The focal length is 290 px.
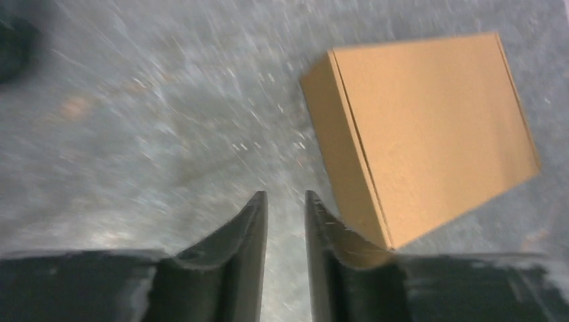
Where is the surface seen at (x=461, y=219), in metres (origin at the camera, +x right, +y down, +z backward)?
(0.225, 0.075, -0.374)

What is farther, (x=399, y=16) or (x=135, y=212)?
(x=399, y=16)

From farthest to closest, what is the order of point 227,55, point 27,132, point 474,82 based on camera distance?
point 474,82 > point 227,55 > point 27,132

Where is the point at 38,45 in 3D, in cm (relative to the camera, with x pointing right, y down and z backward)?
(-18.7, -8.7, -21.5)

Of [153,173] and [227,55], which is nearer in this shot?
[153,173]

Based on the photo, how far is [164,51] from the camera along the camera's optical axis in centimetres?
25.1

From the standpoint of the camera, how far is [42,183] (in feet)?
0.67

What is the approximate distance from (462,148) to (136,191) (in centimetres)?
31.0

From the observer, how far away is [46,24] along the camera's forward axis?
0.716ft

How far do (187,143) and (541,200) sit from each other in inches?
21.02

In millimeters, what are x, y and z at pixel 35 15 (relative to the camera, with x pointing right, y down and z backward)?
(-188, -108, -213)

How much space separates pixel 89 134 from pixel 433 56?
325 millimetres

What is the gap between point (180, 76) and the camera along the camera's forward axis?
25.3 cm

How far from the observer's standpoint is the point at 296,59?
0.998 ft

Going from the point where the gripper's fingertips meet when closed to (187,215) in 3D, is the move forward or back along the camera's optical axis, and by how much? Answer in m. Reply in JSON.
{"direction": "forward", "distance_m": 0.092}

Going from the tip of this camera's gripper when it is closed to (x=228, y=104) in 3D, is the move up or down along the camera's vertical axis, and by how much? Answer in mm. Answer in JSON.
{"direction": "up", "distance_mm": 71}

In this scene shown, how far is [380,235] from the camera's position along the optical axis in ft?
0.82

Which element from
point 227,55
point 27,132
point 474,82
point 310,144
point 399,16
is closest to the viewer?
point 27,132

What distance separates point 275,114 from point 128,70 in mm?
132

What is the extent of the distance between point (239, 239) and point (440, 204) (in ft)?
0.81

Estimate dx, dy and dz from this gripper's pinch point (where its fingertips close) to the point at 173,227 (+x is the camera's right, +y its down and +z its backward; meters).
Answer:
(-0.092, 0.035, -0.087)

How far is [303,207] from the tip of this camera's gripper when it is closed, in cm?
13.9

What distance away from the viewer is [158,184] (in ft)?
0.77

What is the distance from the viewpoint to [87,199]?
0.704ft

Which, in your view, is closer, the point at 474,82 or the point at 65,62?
the point at 65,62

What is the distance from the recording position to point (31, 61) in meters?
0.21

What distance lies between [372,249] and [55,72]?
258 mm
